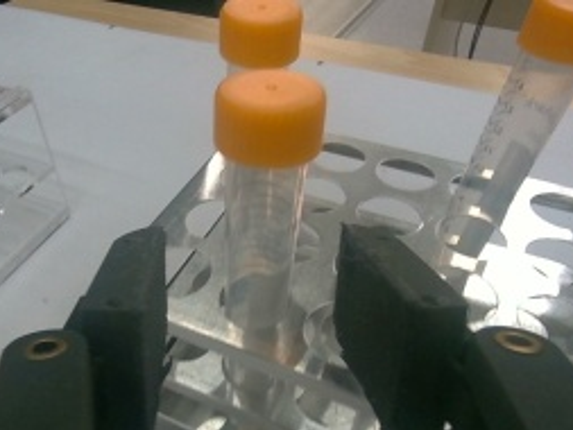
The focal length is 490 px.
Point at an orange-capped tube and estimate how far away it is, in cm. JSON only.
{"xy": [268, 100], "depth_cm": 8.7}
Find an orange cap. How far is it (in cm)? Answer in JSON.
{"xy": [571, 28], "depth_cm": 11.1}
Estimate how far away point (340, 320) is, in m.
0.113
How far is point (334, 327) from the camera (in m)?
0.119
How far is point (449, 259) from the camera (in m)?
0.132
